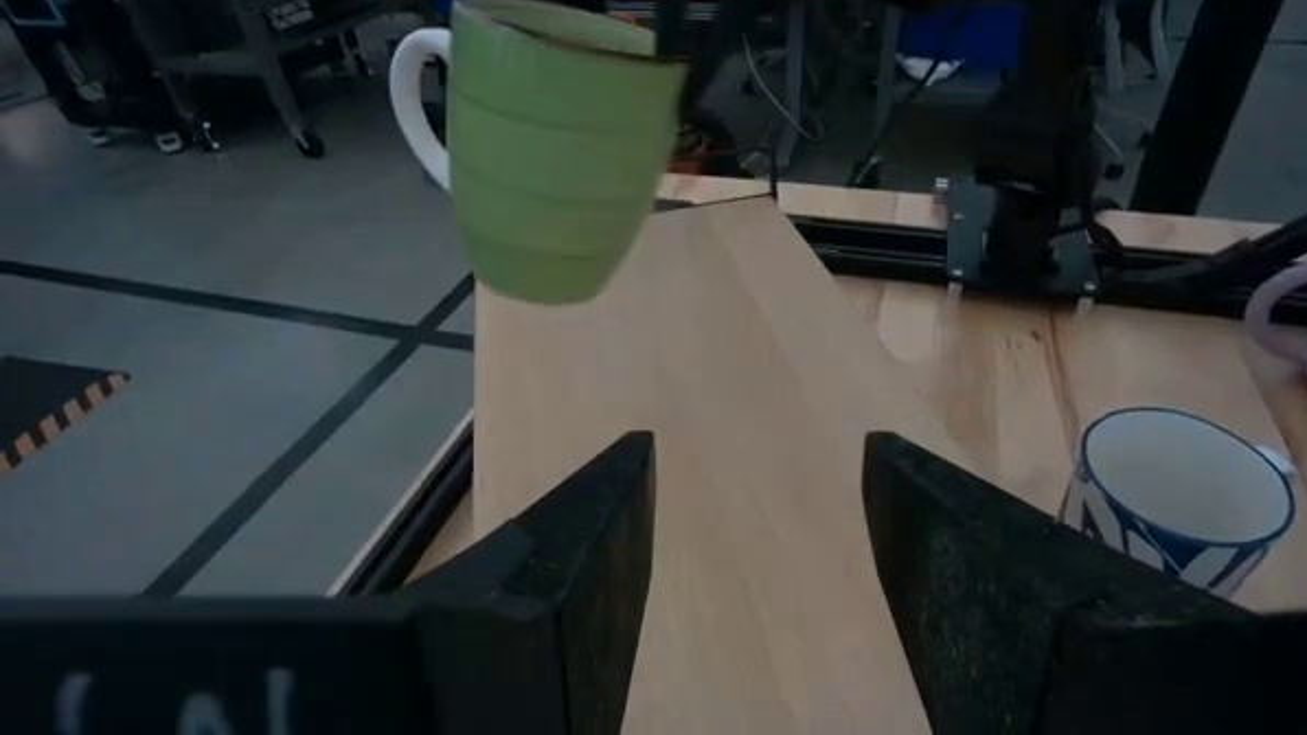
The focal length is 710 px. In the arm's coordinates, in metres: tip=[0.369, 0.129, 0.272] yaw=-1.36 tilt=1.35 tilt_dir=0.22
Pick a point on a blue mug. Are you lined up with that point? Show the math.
Blue mug: pixel (1176, 496)
Spot straight below the gripper: below the picture
Gap right in the picture ≈ 0.194 m
Gap up in the picture ≈ 0.150 m
Picture right, in the arm's axes = (cos(yaw), sin(yaw)) = (cos(-1.36), sin(-1.36)) = (0.209, -0.978)
Picture up, in the arm's axes = (-sin(yaw), cos(yaw)) = (0.978, 0.209)
Move = gap right * picture right + gap up * picture up = 0.194 * (0.209, -0.978) + 0.150 * (0.978, 0.209) = (0.187, -0.158) m
Target = tip + move = (0.369, 0.129) + (0.187, -0.158) = (0.556, -0.029) m
Distance to move = sqrt(0.187^2 + (-0.158)^2) = 0.245 m
Lined up (within 0.02 m)? 0.245 >= 0.02, so no
